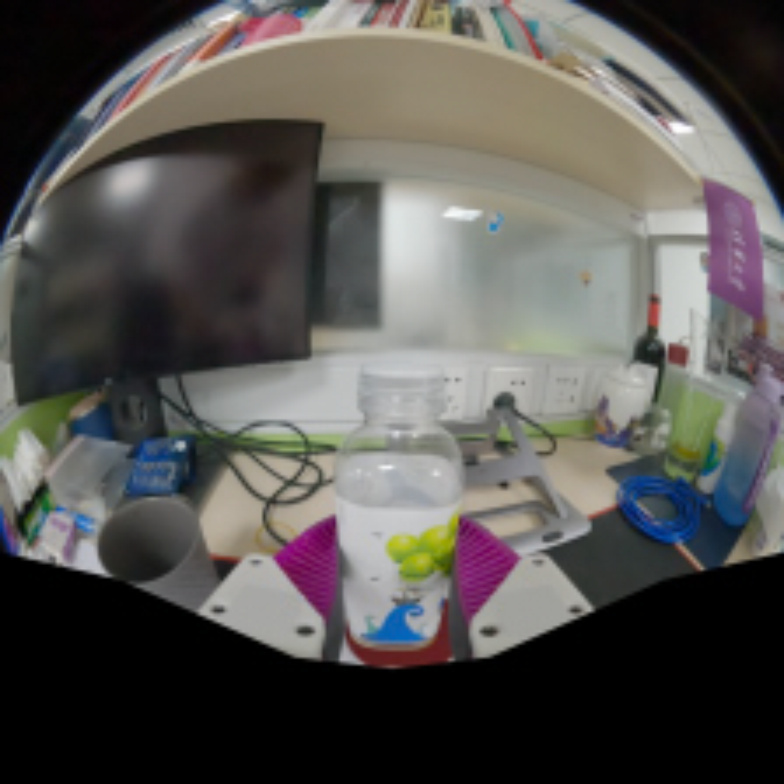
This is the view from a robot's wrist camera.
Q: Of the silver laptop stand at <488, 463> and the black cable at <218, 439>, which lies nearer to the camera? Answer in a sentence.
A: Of the silver laptop stand at <488, 463> and the black cable at <218, 439>, the lower depth value goes to the silver laptop stand.
